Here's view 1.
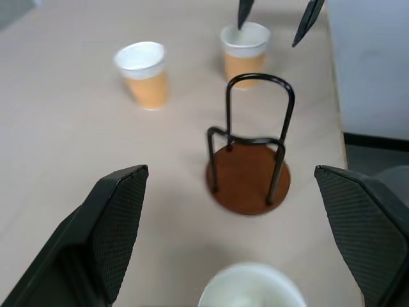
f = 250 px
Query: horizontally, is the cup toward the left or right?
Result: left
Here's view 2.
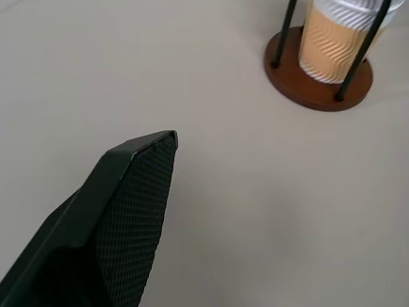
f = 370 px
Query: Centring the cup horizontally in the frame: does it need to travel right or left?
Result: left
